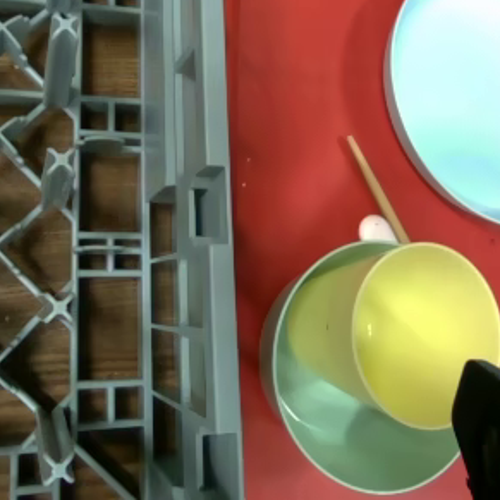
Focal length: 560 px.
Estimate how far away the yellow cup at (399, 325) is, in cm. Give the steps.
True size: about 7.7 cm
Opposite edges: (353, 395), (450, 249)
Size in the image = sqrt((450 - 353)^2 + (395 - 249)^2) = 175 px
Distance = focal length * true size / size in the image = 560 * 7.7 / 175 = 24.6 cm
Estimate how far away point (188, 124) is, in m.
0.235
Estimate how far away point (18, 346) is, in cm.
26.6
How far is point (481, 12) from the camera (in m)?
0.385
